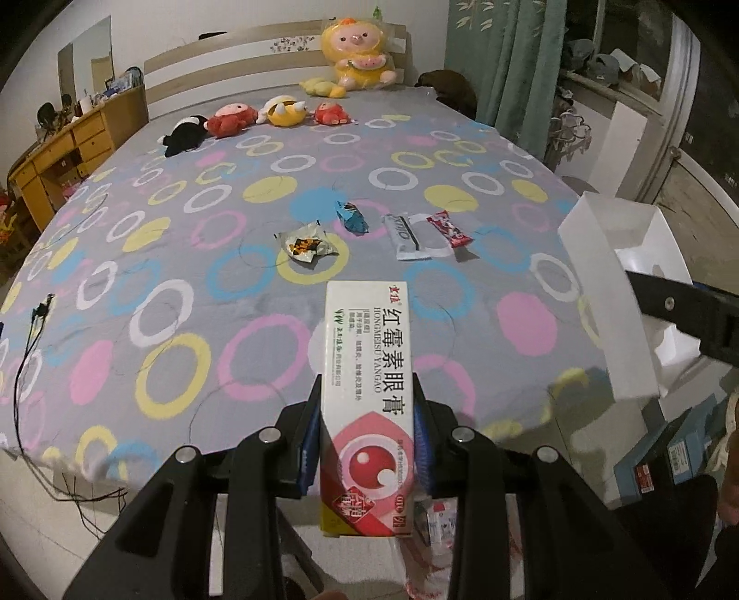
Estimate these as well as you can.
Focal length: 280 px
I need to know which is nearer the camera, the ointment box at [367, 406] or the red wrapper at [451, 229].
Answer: The ointment box is closest.
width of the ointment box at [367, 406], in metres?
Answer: Best guess: 0.032 m.
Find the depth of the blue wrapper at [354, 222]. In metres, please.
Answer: 0.411 m or so.
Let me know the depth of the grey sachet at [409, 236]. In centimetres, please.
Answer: Depth: 40.2 cm.
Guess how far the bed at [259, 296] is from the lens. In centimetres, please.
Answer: That's 33.3 cm.
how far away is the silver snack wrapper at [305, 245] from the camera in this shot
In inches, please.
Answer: 14.8 in, roughly.
